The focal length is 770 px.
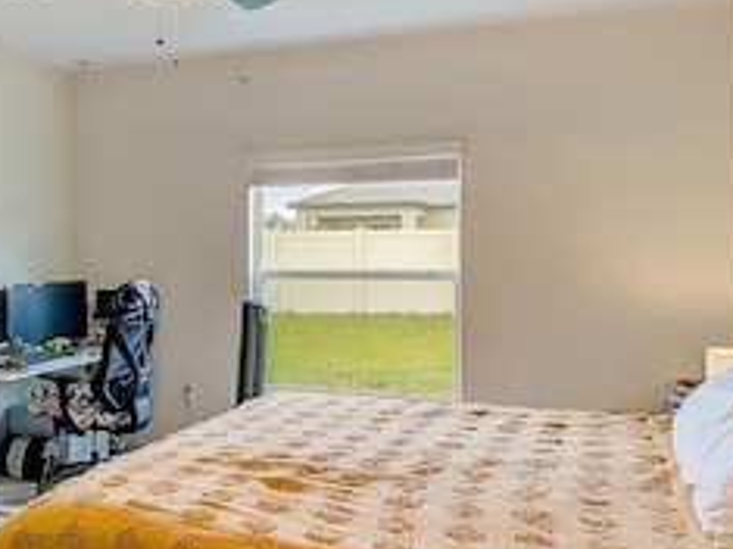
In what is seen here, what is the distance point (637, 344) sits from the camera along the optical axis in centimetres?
448

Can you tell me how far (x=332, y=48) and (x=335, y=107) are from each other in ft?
1.23

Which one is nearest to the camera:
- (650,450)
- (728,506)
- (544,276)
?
(728,506)

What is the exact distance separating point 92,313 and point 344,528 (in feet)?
12.4

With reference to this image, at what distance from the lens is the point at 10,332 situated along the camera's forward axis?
14.5ft

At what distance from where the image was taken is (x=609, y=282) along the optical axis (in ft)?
14.8

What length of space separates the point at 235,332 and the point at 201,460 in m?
2.58

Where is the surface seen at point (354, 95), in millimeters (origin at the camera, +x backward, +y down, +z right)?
(-4805, -1124, -128)

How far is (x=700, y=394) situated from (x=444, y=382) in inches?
83.9

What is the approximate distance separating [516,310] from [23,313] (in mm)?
2967

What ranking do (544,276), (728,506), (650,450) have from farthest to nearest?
(544,276)
(650,450)
(728,506)

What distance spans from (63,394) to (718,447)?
11.0 ft

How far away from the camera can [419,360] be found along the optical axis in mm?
4980

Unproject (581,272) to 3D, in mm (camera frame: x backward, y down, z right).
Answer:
(-4534, -18, 1122)

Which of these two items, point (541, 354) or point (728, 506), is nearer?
point (728, 506)

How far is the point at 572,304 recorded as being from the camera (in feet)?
14.9

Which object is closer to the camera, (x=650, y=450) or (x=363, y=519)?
(x=363, y=519)

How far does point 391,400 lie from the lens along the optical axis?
12.2 ft

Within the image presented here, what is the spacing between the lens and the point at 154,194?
5158 millimetres

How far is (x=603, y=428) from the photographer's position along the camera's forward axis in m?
3.30

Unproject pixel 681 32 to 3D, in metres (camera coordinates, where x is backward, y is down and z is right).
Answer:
(-4.37, -1.28, 1.58)

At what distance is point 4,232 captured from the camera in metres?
4.61

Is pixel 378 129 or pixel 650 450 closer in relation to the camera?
pixel 650 450
